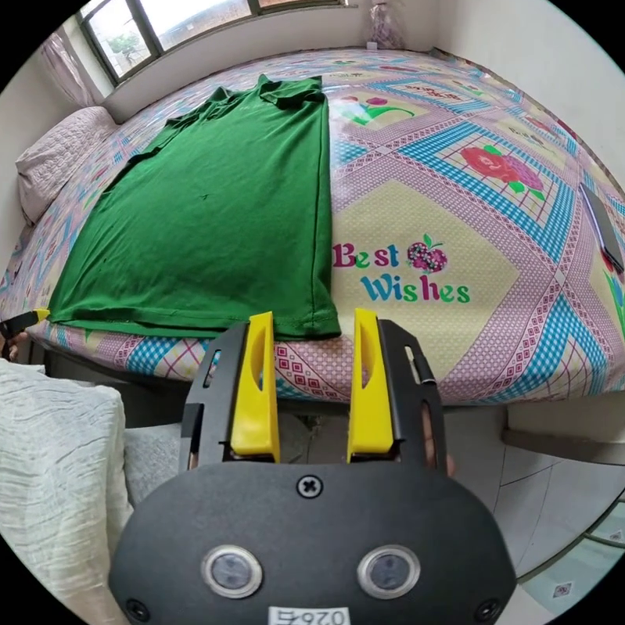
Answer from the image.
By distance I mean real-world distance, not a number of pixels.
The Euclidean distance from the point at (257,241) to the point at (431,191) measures 0.22 m.
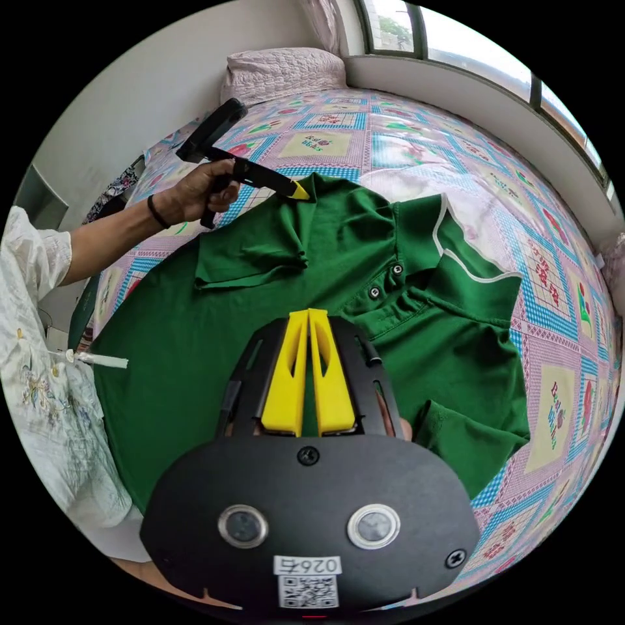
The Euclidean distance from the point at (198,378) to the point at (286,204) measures 0.32 m.
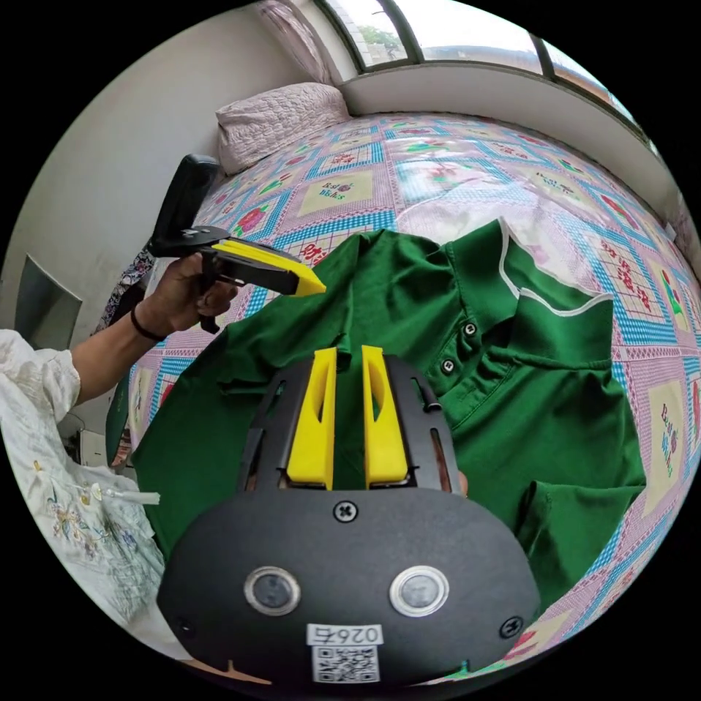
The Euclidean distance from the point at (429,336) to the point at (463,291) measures 0.07 m.
